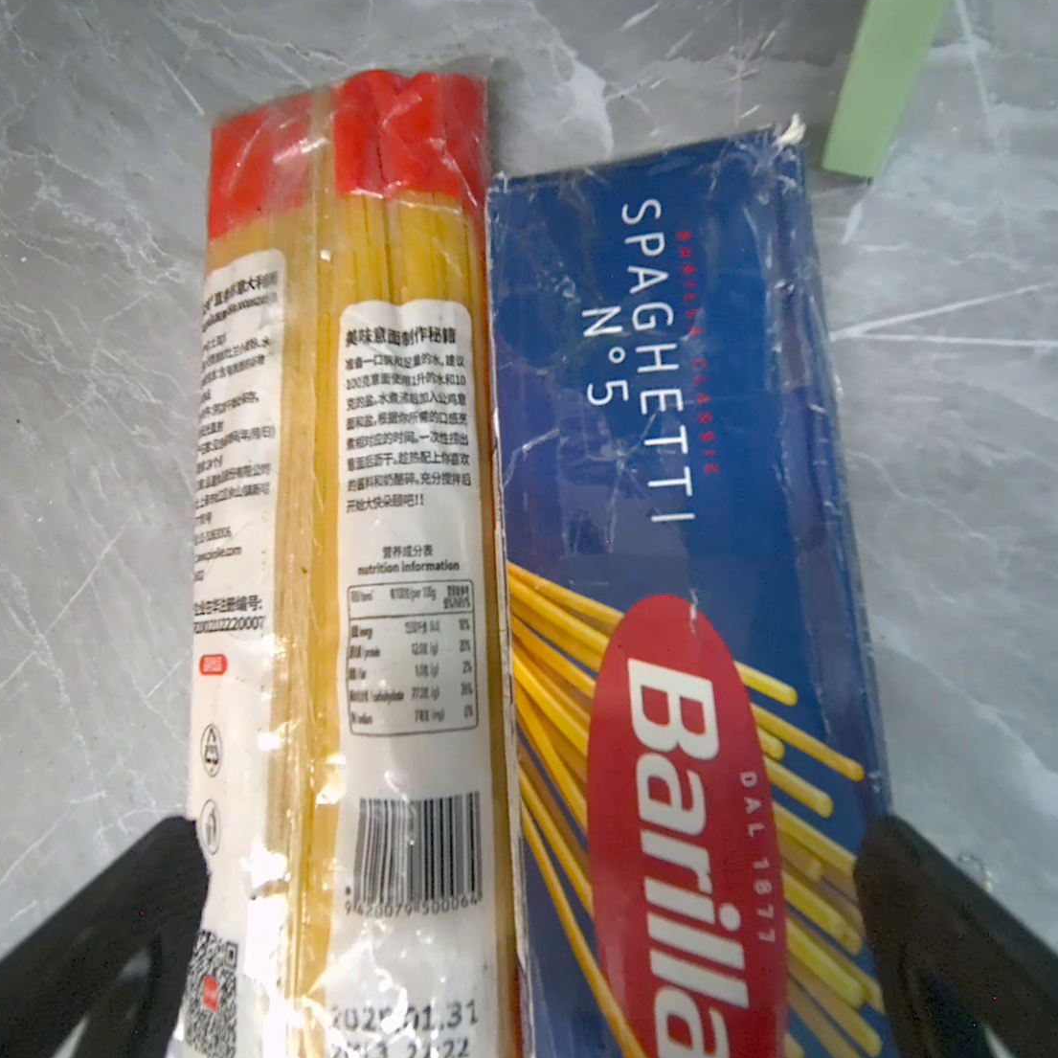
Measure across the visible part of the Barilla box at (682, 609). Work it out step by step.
Actual span: about 6.8 cm
Edges: (508, 617), (861, 601)
Apparent span = sqrt((861 - 508)^2 + (617 - 601)^2) = 353 px
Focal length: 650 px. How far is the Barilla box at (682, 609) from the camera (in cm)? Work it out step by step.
Depth = focal length * actual span / apparent span = 650 * 6.8 / 353 = 12.5 cm
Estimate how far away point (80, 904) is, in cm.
7.5
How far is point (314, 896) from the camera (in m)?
0.133
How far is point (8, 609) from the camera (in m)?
0.200
